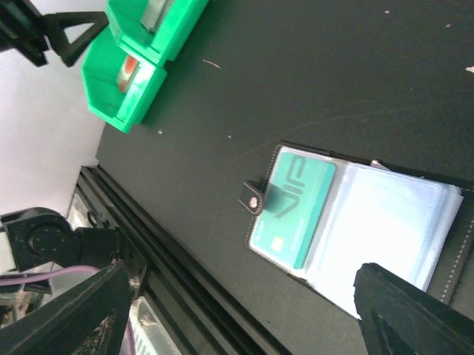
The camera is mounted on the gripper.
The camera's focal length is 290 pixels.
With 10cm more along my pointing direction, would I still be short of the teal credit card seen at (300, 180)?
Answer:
yes
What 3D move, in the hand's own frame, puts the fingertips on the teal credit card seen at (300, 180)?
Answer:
right 4.8cm; down 3.3cm; forward 14.0cm
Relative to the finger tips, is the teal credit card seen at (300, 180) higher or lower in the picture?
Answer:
higher
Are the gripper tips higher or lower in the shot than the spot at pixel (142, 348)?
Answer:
higher
